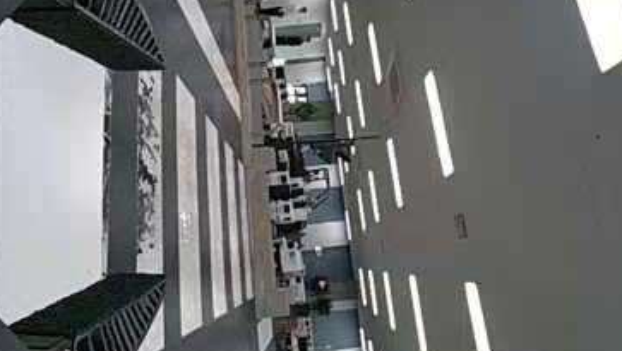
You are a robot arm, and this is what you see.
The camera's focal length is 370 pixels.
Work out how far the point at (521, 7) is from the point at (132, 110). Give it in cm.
~276.0 centimeters

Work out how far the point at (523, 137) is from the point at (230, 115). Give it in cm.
~414.6 centimeters

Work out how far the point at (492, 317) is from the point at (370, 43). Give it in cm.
~569.3 centimeters

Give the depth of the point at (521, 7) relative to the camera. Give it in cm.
~261.2 centimeters

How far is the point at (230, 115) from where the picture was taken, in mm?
~5735 millimeters

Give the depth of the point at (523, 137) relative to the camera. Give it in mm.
~2765 millimeters

